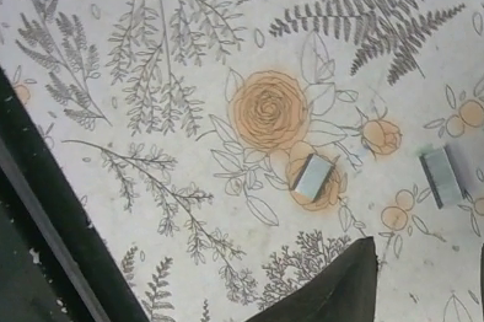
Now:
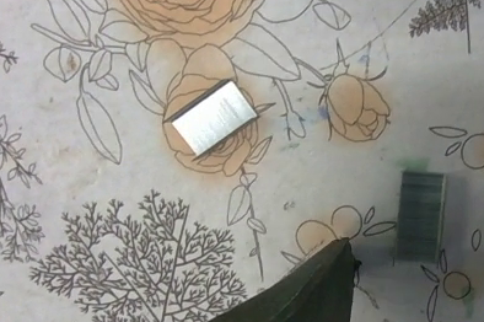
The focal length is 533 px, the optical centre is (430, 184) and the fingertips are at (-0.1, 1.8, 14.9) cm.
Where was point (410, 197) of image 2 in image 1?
[431, 169]
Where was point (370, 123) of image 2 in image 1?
[392, 140]
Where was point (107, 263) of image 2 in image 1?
[293, 283]
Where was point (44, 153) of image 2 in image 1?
[241, 237]
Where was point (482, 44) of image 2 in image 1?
[429, 70]
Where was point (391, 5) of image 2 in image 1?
[374, 76]
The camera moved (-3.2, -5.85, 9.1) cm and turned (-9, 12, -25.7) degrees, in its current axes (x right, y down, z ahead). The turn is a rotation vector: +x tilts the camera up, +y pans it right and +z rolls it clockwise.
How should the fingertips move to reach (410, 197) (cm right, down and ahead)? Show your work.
Same point in image 1: (431, 169)
Lens distortion: small
Corrected for the turn = (431, 169) rotated by (9, -12, 25.7) degrees = (346, 62)
Disparity in y = 62 - 197 = -135 px
Pixels from centre = 62 - 184 = -122 px
Depth = (focal length * move down - pixels from centre * move ahead) / disparity = (533 * (-5.85) - (-122) * 9.1) / (-135) = (-3118.05 - (-1110.2)) / (-135) = -2007.85 / (-135) = 14.9 cm
Right of the camera = (x - centre x) * depth / focal length = (410 - 430) * 14.9 / 533 = -0.6 cm
Down from the camera = (y - centre y) * depth / focal length = (197 - 184) * 14.9 / 533 = 0.4 cm
From the fingertips = (right, down, depth) - fingertips = (-0.6, 0.4, 14.9) - (-0.1, 1.8, 14.9) = (-0.5, -1.4, 0.0) cm
Is that point where the fingertips would close? maybe
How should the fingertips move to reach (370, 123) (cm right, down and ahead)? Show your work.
Same point in image 1: (392, 140)
Lens distortion: small
Corrected for the turn = (392, 140) rotated by (9, -12, 25.7) degrees = (321, 15)
Disparity in y = 15 - 123 = -108 px
Pixels from centre = 15 - 184 = -169 px
Depth = (focal length * move down - pixels from centre * move ahead) / disparity = (533 * (-5.85) - (-169) * 9.1) / (-108) = (-3118.05 - (-1537.9)) / (-108) = -1580.15 / (-108) = 14.6 cm
Right of the camera = (x - centre x) * depth / focal length = (370 - 430) * 14.6 / 533 = -1.6 cm
Down from the camera = (y - centre y) * depth / focal length = (123 - 184) * 14.6 / 533 = -1.7 cm
From the fingertips = (right, down, depth) - fingertips = (-1.6, -1.7, 14.6) - (-0.1, 1.8, 14.9) = (-1.5, -3.5, -0.3) cm
Is that point where the fingertips would close? no
